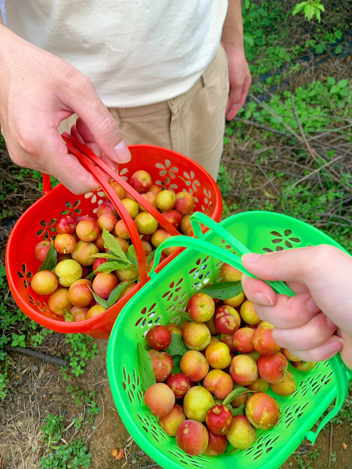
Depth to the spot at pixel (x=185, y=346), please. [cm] 58.6 cm or so.
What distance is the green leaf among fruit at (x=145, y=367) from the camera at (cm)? The depth is 53.8 cm.
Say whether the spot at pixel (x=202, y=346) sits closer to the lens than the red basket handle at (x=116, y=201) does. Nope
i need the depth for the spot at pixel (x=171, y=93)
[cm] That's 58.5 cm.
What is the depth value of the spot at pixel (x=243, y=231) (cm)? Roughly 60.4 cm.
